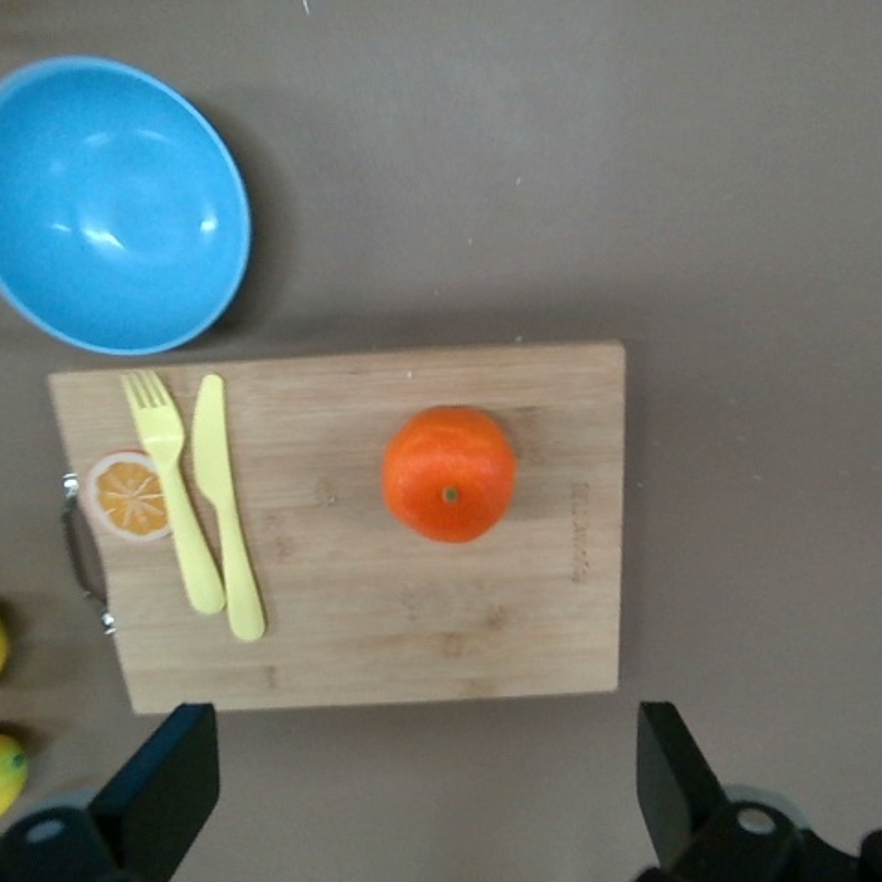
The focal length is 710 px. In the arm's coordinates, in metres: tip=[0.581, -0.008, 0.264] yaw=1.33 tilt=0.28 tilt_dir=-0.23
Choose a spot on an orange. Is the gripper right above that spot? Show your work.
Orange: at (451, 463)
Spot straight below the gripper: (452, 391)
Offset right in the picture ≈ 0.000 m
Offset up in the picture ≈ -0.022 m
Picture right, in the arm's axes = (cos(yaw), sin(yaw)) = (cos(1.33), sin(1.33)) = (0.238, 0.971)
Picture up, in the arm's axes = (-sin(yaw), cos(yaw)) = (-0.971, 0.238)
Move = offset right * picture right + offset up * picture up = 0.000 * (0.238, 0.971) + (-0.022) * (-0.971, 0.238) = (0.021, -0.005) m
New position = tip + move = (0.581, -0.008) + (0.021, -0.005) = (0.602, -0.013) m
Distance to move = sqrt(0.021^2 + (-0.005)^2) = 0.022 m
Lined up (within 0.02 m)? 0.022 >= 0.02, so no
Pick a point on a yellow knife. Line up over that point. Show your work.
Yellow knife: at (208, 430)
Spot straight below the gripper: (452, 391)
Offset right in the picture ≈ -0.141 m
Offset up in the picture ≈ -0.019 m
Picture right, in the arm's axes = (cos(yaw), sin(yaw)) = (cos(1.33), sin(1.33)) = (0.238, 0.971)
Picture up, in the arm's axes = (-sin(yaw), cos(yaw)) = (-0.971, 0.238)
Move = offset right * picture right + offset up * picture up = -0.141 * (0.238, 0.971) + (-0.019) * (-0.971, 0.238) = (-0.015, -0.141) m
New position = tip + move = (0.581, -0.008) + (-0.015, -0.141) = (0.566, -0.149) m
Distance to move = sqrt((-0.015)^2 + (-0.141)^2) = 0.142 m
Lined up to begin with (within 0.02 m)? 0.142 >= 0.02, so no
